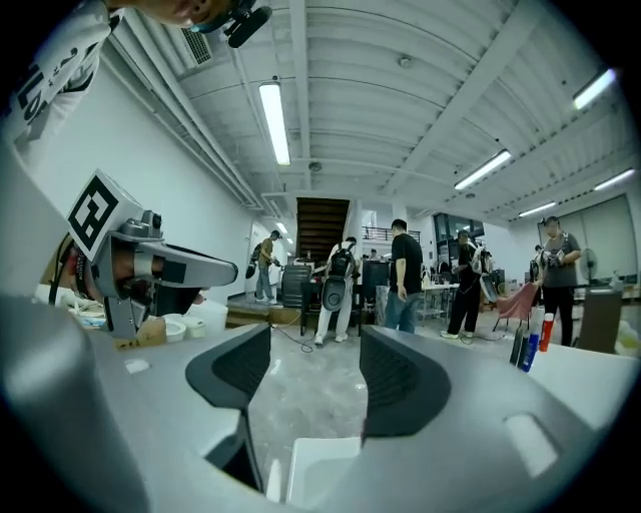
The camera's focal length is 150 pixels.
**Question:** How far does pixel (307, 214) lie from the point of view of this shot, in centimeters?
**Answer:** 373.6 cm

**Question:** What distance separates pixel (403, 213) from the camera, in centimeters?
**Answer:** 293.0 cm

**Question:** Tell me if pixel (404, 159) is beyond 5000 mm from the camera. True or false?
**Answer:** False

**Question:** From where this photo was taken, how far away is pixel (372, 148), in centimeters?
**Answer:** 192.4 cm

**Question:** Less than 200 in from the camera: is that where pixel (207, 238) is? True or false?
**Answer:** True

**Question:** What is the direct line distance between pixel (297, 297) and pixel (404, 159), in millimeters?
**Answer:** 2977 mm

